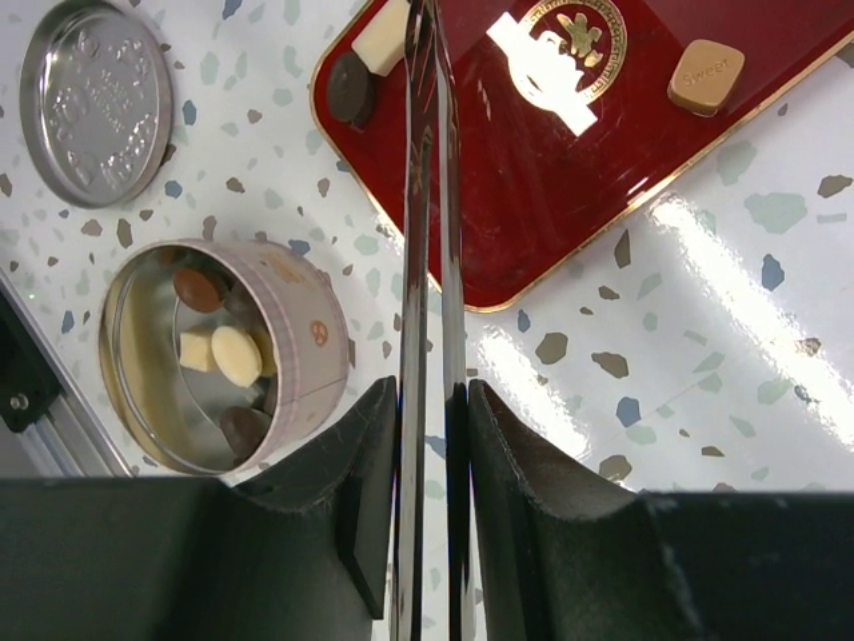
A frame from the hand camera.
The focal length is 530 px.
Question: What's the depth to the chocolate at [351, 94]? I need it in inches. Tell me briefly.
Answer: Seen from the camera, the chocolate at [351, 94] lies at a depth of 10.8 inches.

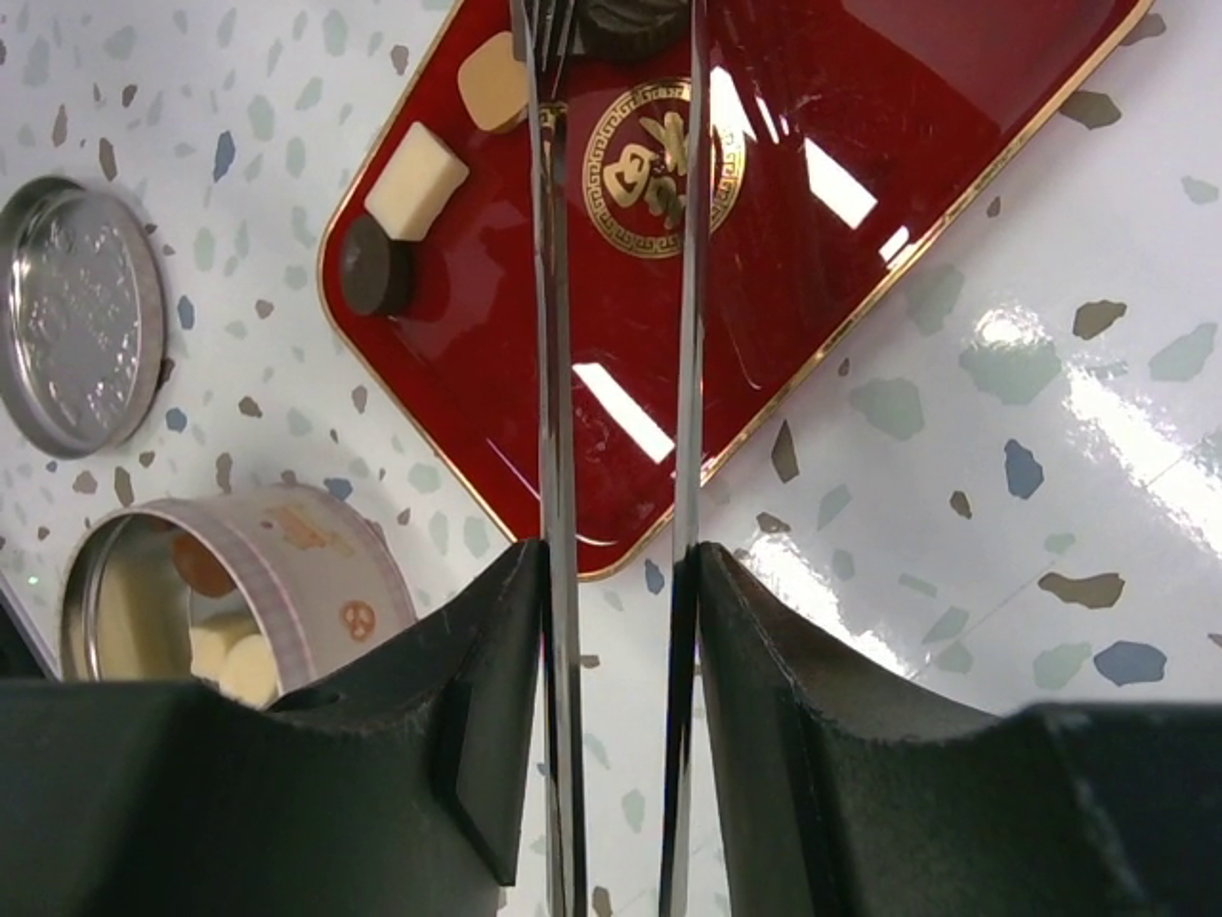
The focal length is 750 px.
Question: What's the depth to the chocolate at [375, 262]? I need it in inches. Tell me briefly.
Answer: Seen from the camera, the chocolate at [375, 262] lies at a depth of 10.5 inches.

